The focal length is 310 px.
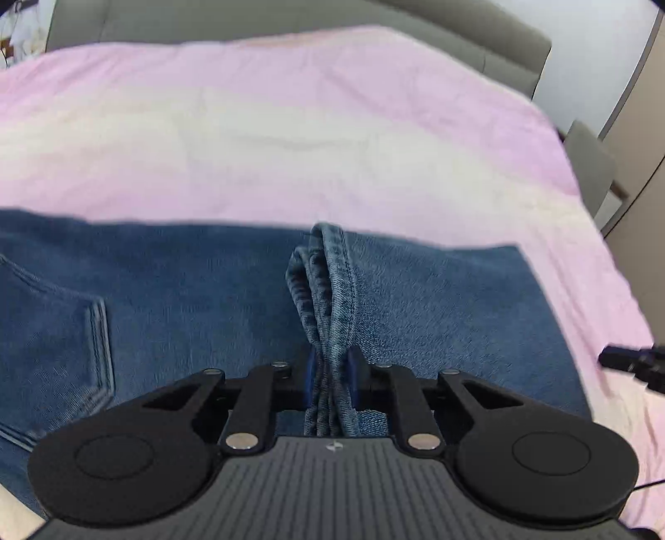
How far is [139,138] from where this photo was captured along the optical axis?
1.057ft

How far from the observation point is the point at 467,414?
0.231ft

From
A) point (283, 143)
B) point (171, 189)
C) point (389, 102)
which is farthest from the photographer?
point (389, 102)

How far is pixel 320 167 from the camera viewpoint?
0.393 m

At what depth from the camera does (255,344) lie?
204mm

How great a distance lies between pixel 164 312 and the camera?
19.0cm

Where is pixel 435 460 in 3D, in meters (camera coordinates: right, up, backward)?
(0.021, -0.039, -0.054)

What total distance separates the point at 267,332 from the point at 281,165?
24.0cm

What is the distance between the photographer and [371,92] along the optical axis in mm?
649

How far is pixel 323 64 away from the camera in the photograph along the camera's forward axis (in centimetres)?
67.3

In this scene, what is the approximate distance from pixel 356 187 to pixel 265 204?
131 mm

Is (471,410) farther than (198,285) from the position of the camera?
No

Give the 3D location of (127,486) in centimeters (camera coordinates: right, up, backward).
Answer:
(-3.9, -4.0, -3.8)

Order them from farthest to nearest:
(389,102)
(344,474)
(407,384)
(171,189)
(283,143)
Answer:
1. (389,102)
2. (283,143)
3. (171,189)
4. (407,384)
5. (344,474)

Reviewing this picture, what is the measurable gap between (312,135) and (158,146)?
232 mm

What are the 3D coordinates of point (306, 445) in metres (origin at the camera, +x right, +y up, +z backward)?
(-0.007, -0.038, -0.061)

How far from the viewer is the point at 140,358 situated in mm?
165

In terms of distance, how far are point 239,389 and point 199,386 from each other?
13 millimetres

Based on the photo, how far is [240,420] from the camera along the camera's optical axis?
0.068 m

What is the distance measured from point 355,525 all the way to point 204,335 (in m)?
0.180

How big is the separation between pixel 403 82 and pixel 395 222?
0.569 meters

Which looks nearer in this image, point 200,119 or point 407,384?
point 407,384

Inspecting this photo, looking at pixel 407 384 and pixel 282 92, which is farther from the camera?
pixel 282 92
